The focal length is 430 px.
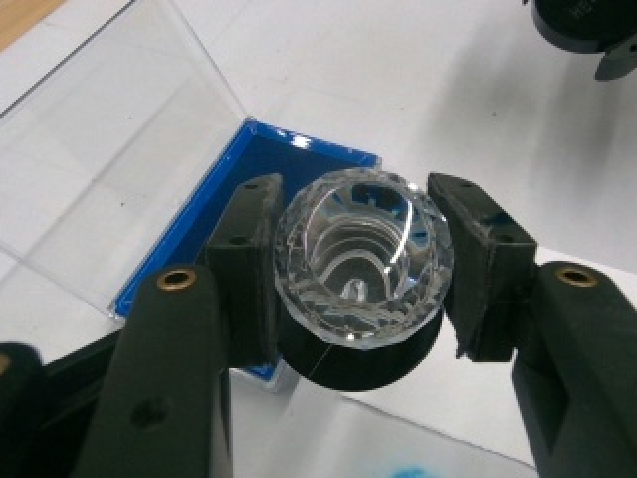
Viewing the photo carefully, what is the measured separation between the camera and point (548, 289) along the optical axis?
0.236ft

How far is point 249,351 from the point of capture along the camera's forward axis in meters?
0.09

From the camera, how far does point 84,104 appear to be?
193mm

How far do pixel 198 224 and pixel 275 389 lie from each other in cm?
9.2

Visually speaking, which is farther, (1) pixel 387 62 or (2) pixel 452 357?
(1) pixel 387 62

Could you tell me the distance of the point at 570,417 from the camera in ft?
0.20

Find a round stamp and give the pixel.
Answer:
[363,259]

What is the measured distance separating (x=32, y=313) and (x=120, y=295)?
55mm

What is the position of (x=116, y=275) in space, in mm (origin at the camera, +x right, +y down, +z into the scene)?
(-106, 19, 230)

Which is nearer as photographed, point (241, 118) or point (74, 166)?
point (74, 166)

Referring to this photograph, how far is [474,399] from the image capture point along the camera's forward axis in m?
0.18

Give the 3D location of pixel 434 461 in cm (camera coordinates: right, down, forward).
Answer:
(4.8, 9.1, 17.4)

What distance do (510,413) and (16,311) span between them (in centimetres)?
24.1

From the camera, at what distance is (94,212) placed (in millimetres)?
252

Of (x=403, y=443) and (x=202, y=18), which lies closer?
(x=403, y=443)

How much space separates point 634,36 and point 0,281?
1.064 feet

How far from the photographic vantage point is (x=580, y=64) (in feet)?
0.96

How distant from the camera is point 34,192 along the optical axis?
183mm
